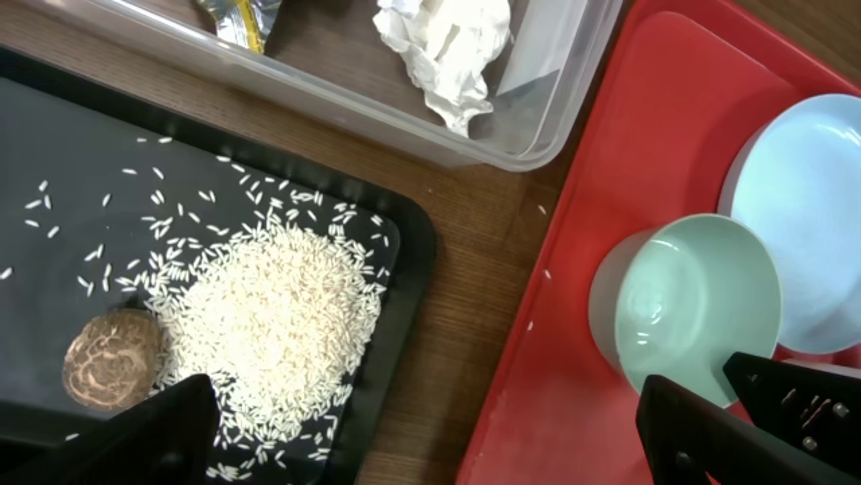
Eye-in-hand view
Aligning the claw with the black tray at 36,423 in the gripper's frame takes 0.193 meters to the left and 0.100 meters down.
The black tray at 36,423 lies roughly 0.231 meters from the fingertips.
